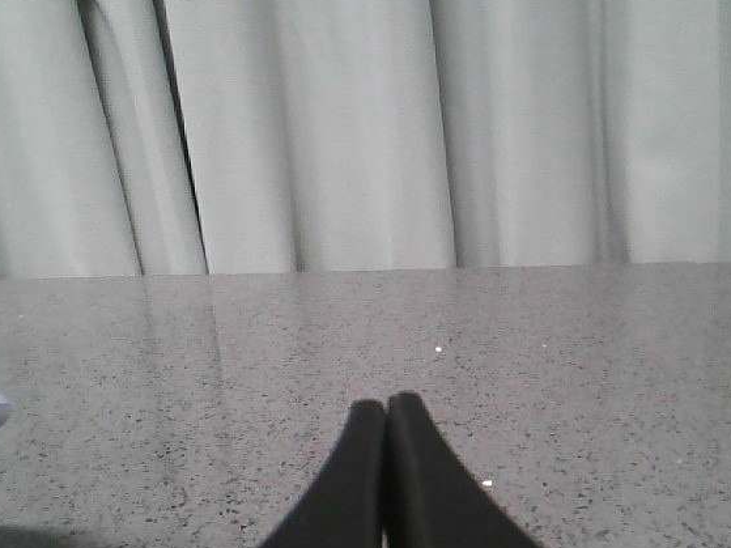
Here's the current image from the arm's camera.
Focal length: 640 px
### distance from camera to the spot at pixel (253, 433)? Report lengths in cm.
36.1 centimeters

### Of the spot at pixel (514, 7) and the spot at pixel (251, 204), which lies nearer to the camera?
The spot at pixel (514, 7)

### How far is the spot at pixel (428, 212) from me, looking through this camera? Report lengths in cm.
63.0 centimeters

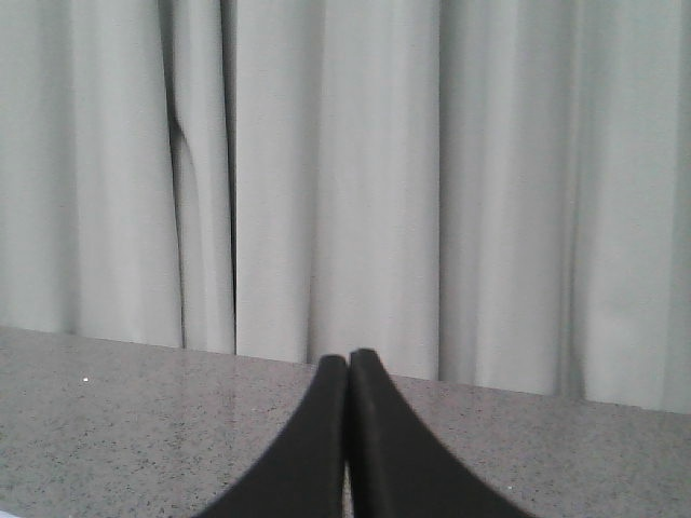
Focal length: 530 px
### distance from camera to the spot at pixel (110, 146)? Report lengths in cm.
69.6 centimeters

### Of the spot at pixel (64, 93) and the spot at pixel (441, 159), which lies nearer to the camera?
The spot at pixel (441, 159)

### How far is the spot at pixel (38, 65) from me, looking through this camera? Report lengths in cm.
70.0 centimeters

